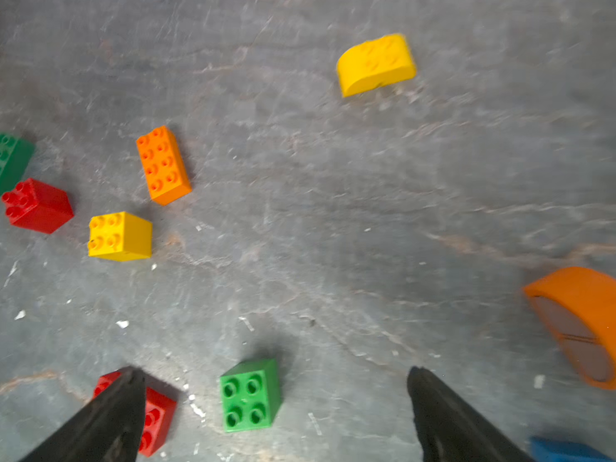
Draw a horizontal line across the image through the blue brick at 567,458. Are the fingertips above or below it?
above

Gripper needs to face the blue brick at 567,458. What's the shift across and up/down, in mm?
right 166 millimeters, down 96 millimeters

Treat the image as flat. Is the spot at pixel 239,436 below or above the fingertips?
below

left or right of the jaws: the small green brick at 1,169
left

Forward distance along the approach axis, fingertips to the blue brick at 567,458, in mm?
about 26 millimeters

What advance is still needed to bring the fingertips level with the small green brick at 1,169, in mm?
about 225 millimeters

